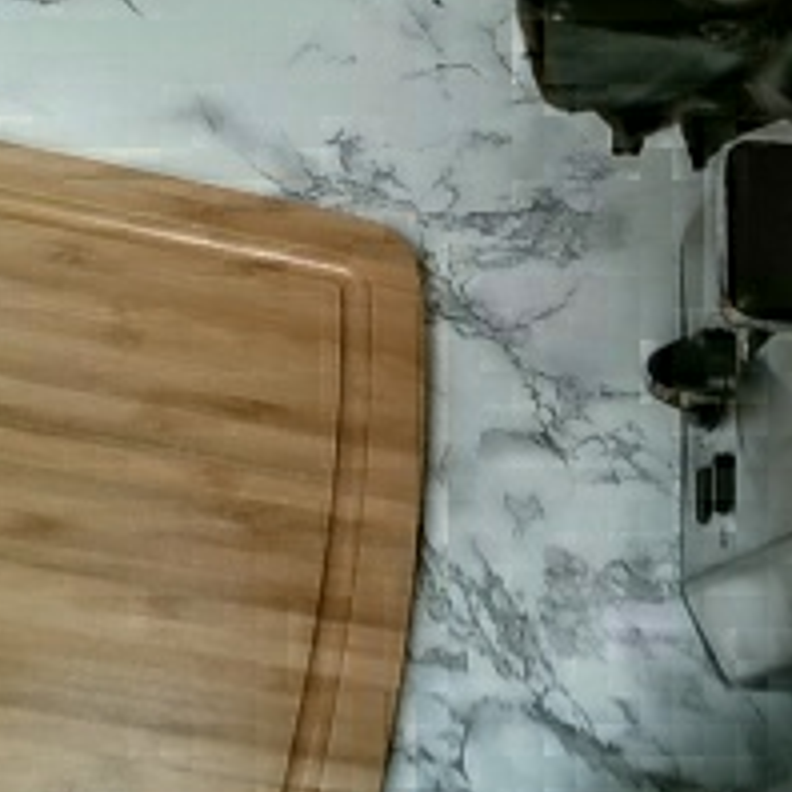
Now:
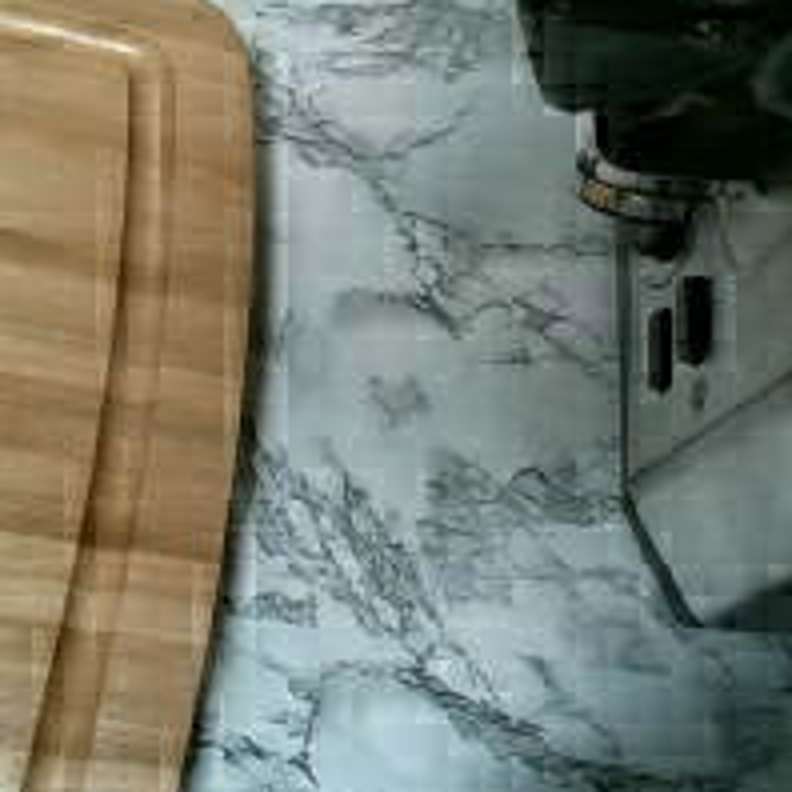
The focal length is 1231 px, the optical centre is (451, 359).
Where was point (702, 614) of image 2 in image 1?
[734, 677]
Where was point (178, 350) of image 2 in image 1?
[376, 484]
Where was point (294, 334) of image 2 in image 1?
[451, 462]
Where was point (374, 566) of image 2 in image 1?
[507, 630]
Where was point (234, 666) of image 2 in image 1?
[412, 698]
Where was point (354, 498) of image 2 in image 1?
[493, 581]
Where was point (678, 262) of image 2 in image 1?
[715, 435]
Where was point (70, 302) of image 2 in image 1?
[306, 452]
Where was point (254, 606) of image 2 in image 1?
[425, 657]
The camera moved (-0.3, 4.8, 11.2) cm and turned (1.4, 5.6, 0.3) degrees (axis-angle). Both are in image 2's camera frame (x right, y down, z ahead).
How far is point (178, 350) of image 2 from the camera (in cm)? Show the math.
Match in image 1: (376, 484)
Lens distortion: small
Without the rotation = (376, 484) rotated by (-1.4, -5.6, -0.3) degrees = (254, 517)
Shift in y = 517 - 350 = 167 px
Pixels from centre = 517 - 359 = 158 px
Depth = (focal length * move down - pixels from centre * move ahead) / shift = (1231 * 4.8 - 158 * 11.2) / 167 = (5908.8 - 1769.6) / 167 = 4139.2 / 167 = 24.8 cm
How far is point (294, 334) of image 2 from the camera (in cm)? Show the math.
Match in image 1: (451, 462)
Lens distortion: small
Without the rotation = (451, 462) rotated by (-1.4, -5.6, -0.3) degrees = (331, 493)
Shift in y = 493 - 334 = 159 px
Pixels from centre = 493 - 359 = 134 px
Depth = (focal length * move down - pixels from centre * move ahead) / shift = (1231 * 4.8 - 134 * 11.2) / 159 = (5908.8 - 1500.8) / 159 = 4408 / 159 = 27.7 cm
